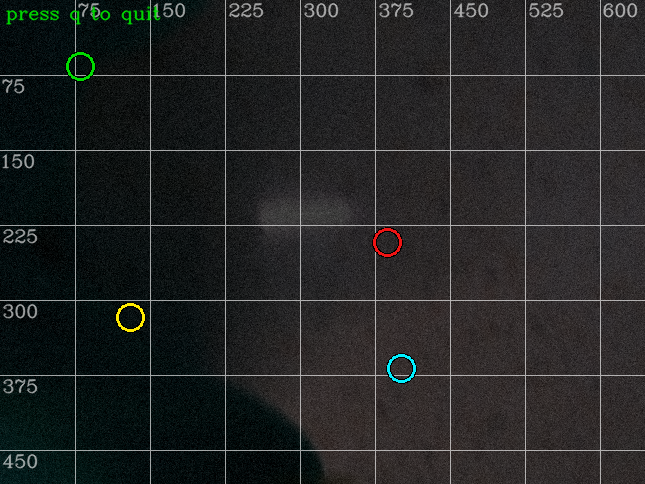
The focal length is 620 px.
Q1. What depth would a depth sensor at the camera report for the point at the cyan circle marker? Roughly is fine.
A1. 5 inches.

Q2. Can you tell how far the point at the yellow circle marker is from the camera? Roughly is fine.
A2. 4 inches.

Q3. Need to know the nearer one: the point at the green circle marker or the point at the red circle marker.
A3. The point at the green circle marker.

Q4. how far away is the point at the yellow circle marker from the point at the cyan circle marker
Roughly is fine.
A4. 2 inches.

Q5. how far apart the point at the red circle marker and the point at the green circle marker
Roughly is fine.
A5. 2 inches.

